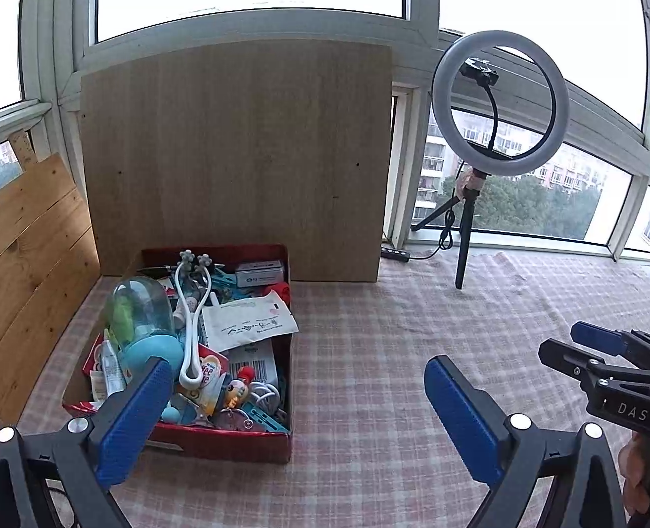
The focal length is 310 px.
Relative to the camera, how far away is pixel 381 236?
0.513 metres

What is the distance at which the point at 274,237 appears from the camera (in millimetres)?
500

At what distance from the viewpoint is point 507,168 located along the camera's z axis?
437 mm

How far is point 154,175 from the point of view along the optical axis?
43.9cm

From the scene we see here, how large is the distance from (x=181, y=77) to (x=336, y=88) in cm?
24.7

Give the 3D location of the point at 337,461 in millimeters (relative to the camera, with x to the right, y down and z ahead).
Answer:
(18, 219, 287)

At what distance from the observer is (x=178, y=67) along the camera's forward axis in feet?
1.210

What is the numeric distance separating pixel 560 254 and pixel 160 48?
107.5 centimetres

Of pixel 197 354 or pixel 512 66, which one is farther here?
pixel 512 66

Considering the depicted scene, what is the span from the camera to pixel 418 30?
38.4cm

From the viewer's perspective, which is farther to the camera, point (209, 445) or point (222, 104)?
point (222, 104)

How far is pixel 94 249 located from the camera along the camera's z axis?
0.494 meters

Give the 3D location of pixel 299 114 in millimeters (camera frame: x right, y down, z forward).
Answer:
(-36, -228, 422)

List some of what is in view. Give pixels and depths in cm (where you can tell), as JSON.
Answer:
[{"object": "blue-based glass dome", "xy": [138, 315]}, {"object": "white paper packet", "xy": [250, 322], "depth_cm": 31.4}, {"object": "tripod", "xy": [499, 102], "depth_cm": 44.5}, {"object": "checked tablecloth", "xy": [368, 369], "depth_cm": 39.4}, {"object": "red cardboard box", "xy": [225, 446], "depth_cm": 24.0}, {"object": "white curved massager", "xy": [190, 330], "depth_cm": 30.1}]

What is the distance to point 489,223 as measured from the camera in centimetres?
69.2

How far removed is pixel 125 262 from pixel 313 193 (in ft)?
1.254

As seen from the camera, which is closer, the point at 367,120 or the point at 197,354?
the point at 197,354
